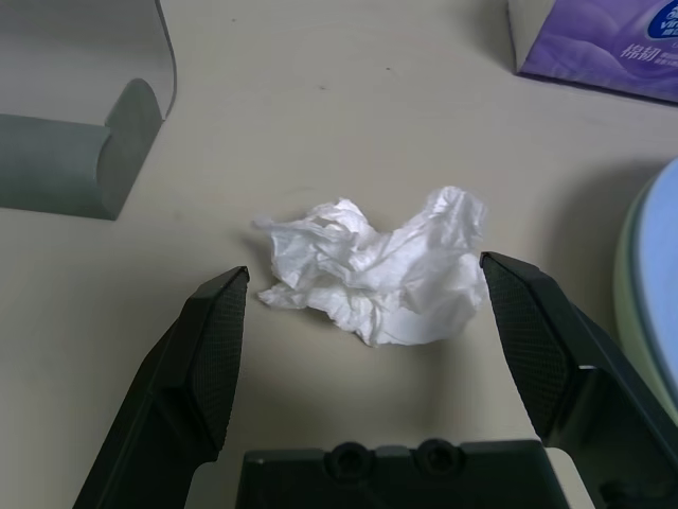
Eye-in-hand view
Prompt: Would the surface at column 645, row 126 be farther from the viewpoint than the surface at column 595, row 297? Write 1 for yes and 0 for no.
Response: 1

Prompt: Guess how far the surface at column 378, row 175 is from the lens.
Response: 0.171m

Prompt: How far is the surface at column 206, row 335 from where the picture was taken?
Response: 0.091m

